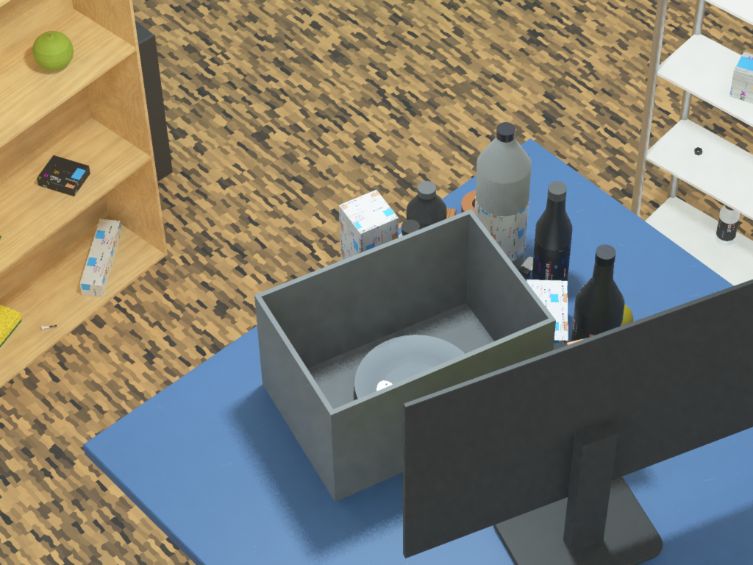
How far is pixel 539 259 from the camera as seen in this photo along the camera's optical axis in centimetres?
318.7

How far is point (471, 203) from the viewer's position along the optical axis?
335.9cm

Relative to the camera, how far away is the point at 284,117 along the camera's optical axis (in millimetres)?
4654

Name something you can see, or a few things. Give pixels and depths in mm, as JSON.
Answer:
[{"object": "bottle", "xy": [504, 192], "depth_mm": 3110}]

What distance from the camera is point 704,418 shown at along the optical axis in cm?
283.3

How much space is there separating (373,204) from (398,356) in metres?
0.251

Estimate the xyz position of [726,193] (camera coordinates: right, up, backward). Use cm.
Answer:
(74.3, 19.0, -412.2)

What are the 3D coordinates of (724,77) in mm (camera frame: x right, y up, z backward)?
(717, 422, -3994)

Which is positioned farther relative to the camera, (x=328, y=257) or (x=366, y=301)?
(x=328, y=257)

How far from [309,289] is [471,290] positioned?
0.316 meters

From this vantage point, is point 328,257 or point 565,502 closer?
point 565,502

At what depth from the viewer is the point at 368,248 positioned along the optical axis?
310.2cm

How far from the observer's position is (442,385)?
2.897 meters

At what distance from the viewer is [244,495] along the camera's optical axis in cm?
298.6

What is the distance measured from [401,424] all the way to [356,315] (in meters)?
0.260

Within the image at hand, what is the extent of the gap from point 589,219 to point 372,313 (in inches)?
18.44

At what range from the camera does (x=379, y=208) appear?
3.101 meters

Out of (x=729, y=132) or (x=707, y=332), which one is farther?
(x=729, y=132)
